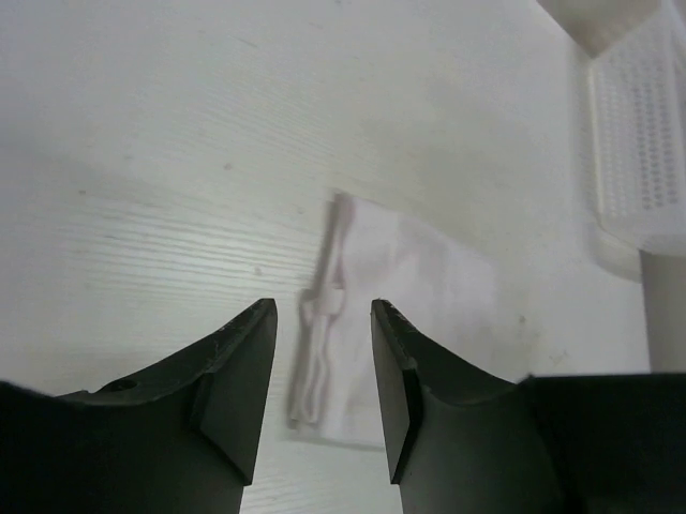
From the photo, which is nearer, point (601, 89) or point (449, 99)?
point (449, 99)

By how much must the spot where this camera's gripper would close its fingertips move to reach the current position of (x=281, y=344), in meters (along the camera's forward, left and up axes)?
(0.106, 0.028, -0.033)

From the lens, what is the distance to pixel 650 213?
20.47 inches

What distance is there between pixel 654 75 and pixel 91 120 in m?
0.65

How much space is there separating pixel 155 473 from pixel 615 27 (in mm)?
789

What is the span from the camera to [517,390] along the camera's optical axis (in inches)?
1.55

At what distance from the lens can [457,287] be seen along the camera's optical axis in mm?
368

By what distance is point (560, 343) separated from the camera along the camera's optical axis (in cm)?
47.3

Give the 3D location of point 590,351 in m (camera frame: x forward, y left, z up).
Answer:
(0.518, -0.319, -0.111)

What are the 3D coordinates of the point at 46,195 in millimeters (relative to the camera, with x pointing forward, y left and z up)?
(191, 133, 31)

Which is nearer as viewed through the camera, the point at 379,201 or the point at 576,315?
the point at 379,201

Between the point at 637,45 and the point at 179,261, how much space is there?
2.195 feet

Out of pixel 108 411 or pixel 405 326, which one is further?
pixel 405 326

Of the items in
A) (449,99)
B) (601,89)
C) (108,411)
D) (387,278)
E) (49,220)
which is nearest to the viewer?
(108,411)

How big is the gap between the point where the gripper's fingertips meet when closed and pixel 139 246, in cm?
11.7

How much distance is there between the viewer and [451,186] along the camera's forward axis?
0.38 m

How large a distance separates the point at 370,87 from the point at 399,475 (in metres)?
0.30

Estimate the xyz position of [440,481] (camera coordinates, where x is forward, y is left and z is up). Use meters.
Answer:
(0.067, -0.017, -0.035)

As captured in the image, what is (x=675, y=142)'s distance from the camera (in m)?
0.50

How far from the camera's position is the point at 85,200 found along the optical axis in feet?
0.66

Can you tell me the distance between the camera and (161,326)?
215 millimetres

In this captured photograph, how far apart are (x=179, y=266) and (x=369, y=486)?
0.638ft

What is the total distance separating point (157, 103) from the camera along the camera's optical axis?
0.745ft

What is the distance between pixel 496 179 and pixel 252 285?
0.980 ft

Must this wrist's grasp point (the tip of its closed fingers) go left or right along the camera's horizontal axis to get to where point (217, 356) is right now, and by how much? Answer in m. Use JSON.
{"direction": "left", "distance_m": 0.022}

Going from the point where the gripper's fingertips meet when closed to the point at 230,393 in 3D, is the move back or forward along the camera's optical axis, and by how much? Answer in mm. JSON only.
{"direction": "back", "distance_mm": 52}

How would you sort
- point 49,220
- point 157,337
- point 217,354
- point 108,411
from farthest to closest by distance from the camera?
point 157,337 > point 49,220 > point 217,354 > point 108,411
